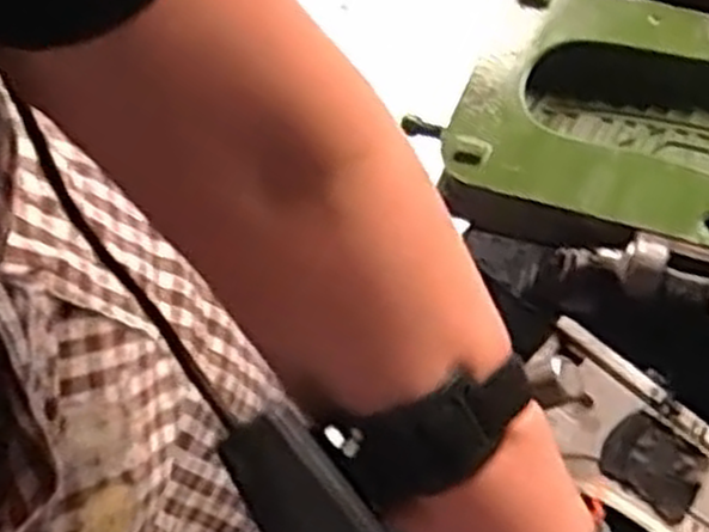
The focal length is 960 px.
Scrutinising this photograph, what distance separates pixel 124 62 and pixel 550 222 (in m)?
0.314

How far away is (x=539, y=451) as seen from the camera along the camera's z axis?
14.01 inches

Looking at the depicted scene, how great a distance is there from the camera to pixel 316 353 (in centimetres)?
35.5

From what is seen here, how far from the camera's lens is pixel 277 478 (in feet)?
1.138

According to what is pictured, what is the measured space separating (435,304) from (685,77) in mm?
325

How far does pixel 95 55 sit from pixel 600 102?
38.5cm

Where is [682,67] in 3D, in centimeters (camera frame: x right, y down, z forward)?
(20.8, -12.7, 57.6)

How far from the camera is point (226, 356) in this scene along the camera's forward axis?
56.5 cm

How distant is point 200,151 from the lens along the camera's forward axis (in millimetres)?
314

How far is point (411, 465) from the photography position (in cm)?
34.6

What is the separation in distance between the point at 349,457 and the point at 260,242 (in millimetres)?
81

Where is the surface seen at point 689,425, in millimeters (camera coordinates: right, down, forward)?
(174, 83, 472)

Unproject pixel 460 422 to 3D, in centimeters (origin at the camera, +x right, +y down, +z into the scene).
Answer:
(4.0, 5.5, 34.2)

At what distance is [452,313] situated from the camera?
34.4cm

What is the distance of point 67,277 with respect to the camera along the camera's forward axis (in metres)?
0.428

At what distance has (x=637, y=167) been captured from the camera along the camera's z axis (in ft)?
1.766
